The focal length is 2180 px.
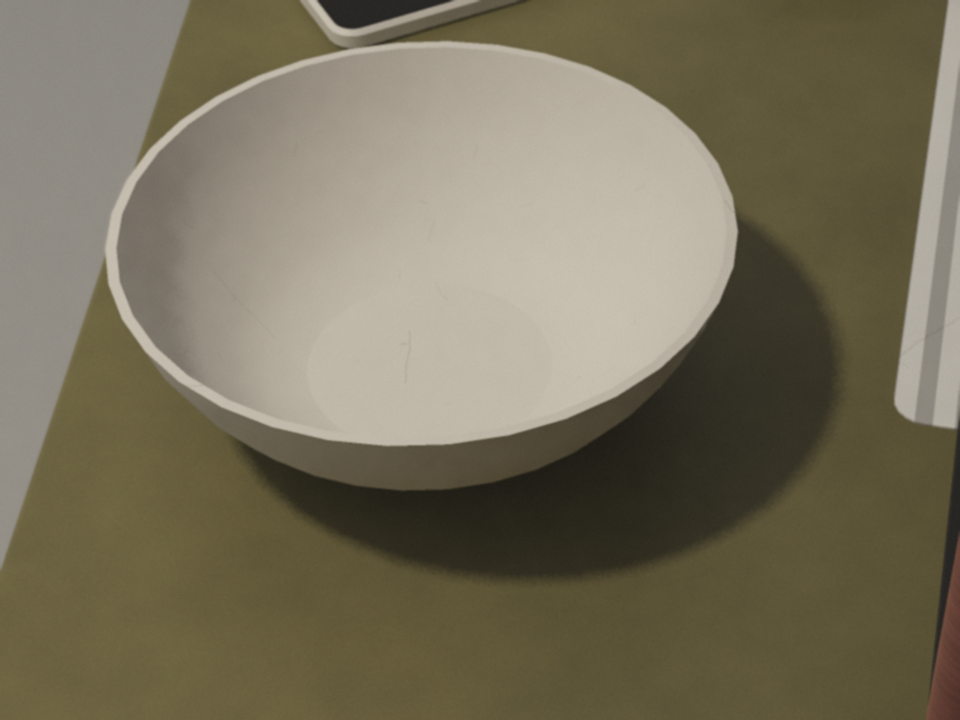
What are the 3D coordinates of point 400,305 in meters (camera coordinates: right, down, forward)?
(-0.024, -0.017, 0.671)

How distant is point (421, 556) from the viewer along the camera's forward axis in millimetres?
600

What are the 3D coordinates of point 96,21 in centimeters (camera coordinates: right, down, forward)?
(-38.3, -33.8, 217.9)

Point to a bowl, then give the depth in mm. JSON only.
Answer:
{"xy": [422, 260], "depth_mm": 683}

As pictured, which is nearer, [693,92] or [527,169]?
[527,169]

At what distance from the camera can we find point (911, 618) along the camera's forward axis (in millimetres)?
579

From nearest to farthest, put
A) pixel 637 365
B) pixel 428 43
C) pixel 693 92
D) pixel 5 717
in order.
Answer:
pixel 5 717 < pixel 637 365 < pixel 428 43 < pixel 693 92

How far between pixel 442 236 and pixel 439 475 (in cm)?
13.7

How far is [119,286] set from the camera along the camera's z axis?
0.60m

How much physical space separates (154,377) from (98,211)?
1332 mm

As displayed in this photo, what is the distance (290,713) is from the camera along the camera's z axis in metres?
0.56

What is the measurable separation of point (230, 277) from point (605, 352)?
115 millimetres

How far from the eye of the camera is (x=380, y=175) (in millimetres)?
685

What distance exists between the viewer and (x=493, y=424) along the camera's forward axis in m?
0.63

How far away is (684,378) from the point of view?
2.130 ft

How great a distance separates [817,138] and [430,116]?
0.453 feet

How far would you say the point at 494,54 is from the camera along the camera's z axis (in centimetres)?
67.4
